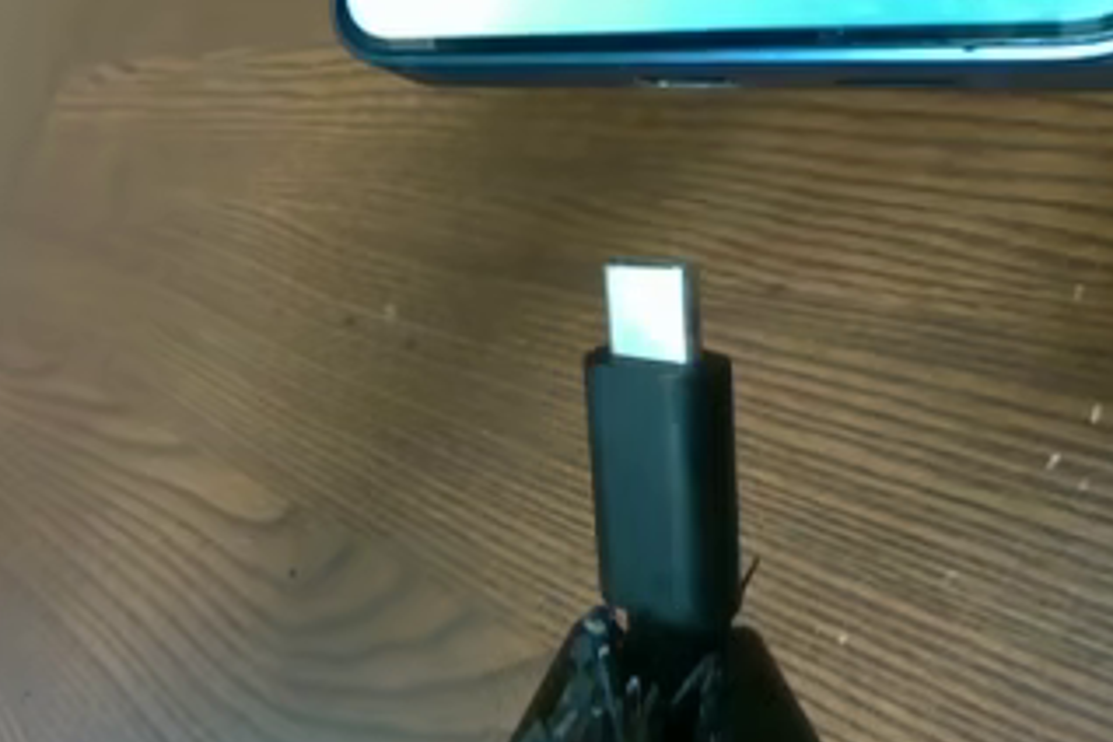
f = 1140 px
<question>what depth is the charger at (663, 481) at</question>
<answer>3.4 in from the camera.</answer>
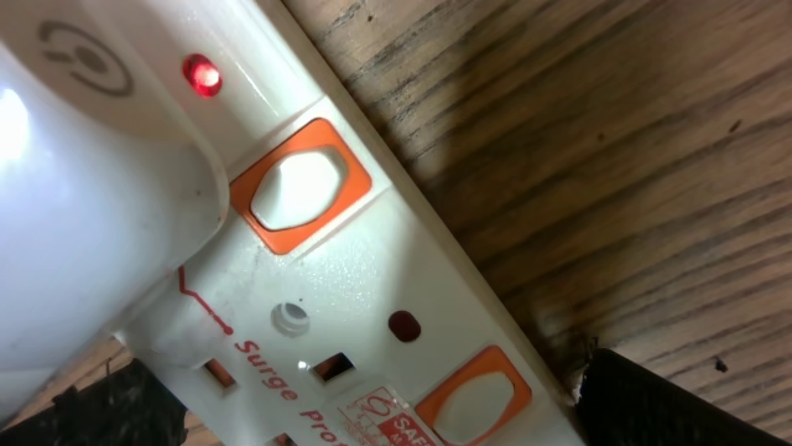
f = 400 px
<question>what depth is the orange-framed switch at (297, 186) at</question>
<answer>2.7 in from the camera.</answer>
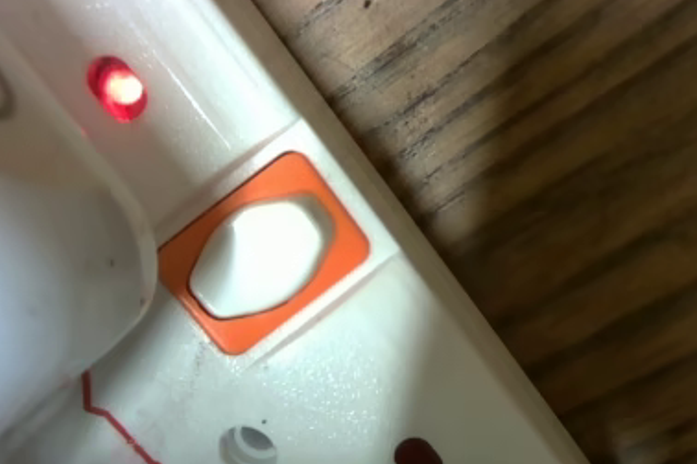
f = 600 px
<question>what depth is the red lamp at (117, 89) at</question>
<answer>2.5 in from the camera.</answer>
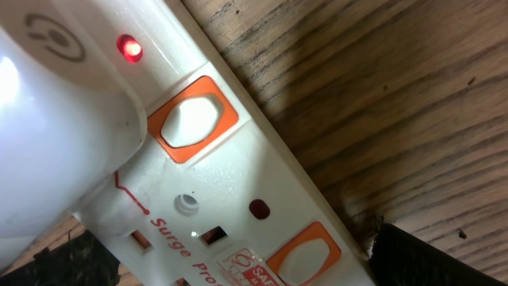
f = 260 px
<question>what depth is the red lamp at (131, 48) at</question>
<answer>2.5 in from the camera.</answer>
